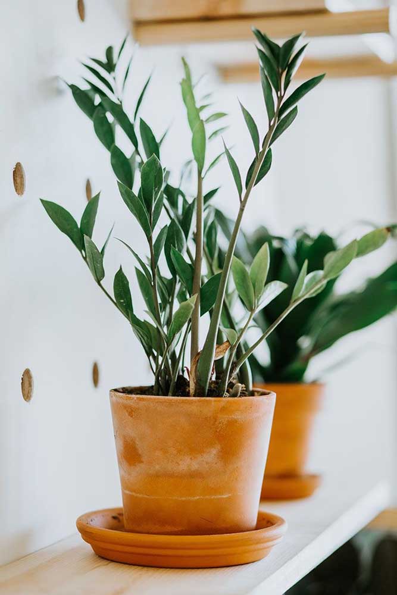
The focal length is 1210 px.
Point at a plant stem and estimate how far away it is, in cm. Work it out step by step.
Position in the image: (226, 271)
Edges: (195, 395), (278, 97)
Size in the image = √((278 − 195)² + (395 − 97)²) = 309 px
True size ≈ 27.3 cm
Depth = focal length × true size ÷ size in the image = 1210 × 27.3 ÷ 309 = 106.9 cm
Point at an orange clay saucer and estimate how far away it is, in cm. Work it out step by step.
Position in the image: (178, 545)
Edges: (81, 536), (278, 542)
Size in the image = √((278 − 81)² + (542 − 536)²) = 197 px
True size ≈ 17.3 cm
Depth = focal length × true size ÷ size in the image = 1210 × 17.3 ÷ 197 = 106.3 cm
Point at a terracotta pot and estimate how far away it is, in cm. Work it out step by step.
Position in the image: (191, 461)
Edges: (118, 461), (265, 460)
Size in the image = √((265 − 118)² + (461 − 460)²) = 147 px
True size ≈ 13.0 cm
Depth = focal length × true size ÷ size in the image = 1210 × 13.0 ÷ 147 = 107.0 cm
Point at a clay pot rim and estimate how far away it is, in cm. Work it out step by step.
Position in the image: (191, 400)
Edges: (111, 395), (275, 397)
Size in the image = √((275 − 111)² + (397 − 395)²) = 164 px
True size ≈ 14.8 cm
Depth = focal length × true size ÷ size in the image = 1210 × 14.8 ÷ 164 = 109.2 cm
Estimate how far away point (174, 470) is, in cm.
106.1
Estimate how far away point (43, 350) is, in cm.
116.7
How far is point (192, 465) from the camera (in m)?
1.06
